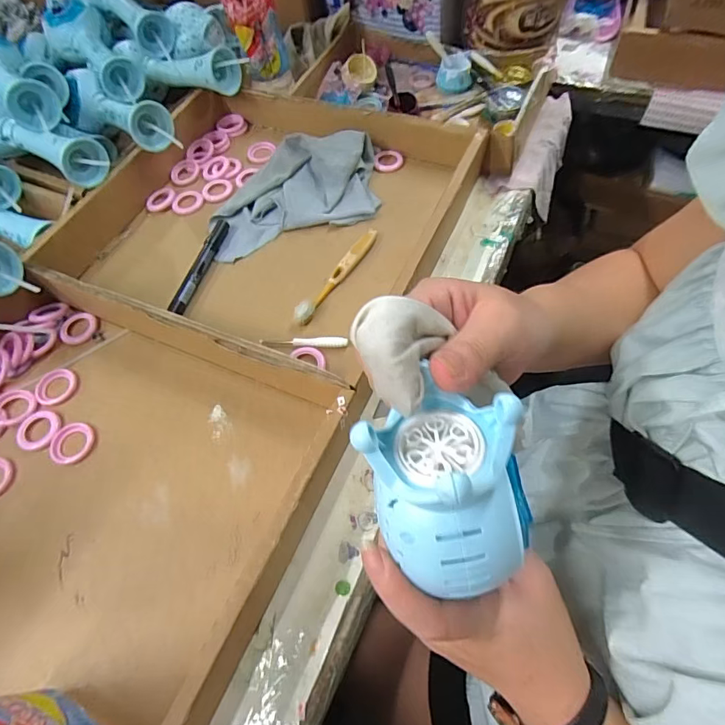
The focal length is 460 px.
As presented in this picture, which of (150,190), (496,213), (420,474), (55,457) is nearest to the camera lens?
(420,474)

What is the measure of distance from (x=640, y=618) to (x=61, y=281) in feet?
1.686

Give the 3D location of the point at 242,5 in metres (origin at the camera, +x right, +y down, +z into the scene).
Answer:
(-0.137, -0.406, 0.521)

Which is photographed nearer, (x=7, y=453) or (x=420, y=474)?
(x=420, y=474)

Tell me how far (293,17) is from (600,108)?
45.0 cm

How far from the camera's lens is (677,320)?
9.65 inches

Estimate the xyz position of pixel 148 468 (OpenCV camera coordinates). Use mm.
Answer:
(-180, 90, 385)

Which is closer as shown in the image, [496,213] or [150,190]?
[496,213]

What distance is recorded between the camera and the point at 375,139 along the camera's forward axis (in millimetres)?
552

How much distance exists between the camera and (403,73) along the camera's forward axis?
674 millimetres

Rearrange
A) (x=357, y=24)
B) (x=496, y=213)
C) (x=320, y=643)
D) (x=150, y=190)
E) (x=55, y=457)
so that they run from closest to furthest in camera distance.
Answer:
(x=320, y=643) < (x=55, y=457) < (x=496, y=213) < (x=150, y=190) < (x=357, y=24)

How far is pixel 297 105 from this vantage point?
22.38 inches

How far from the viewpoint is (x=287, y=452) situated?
378mm

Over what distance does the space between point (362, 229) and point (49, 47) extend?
1.702 feet

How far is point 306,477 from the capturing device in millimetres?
317

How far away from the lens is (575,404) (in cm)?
41.6

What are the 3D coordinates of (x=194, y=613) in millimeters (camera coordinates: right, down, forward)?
(-119, 178, 324)

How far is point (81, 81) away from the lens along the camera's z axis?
563 mm

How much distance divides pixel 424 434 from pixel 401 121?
45.6cm

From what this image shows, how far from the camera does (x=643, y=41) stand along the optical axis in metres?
0.558

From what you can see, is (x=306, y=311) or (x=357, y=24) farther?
(x=357, y=24)

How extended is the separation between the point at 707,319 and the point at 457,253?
281mm

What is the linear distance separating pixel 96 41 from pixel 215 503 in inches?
23.87
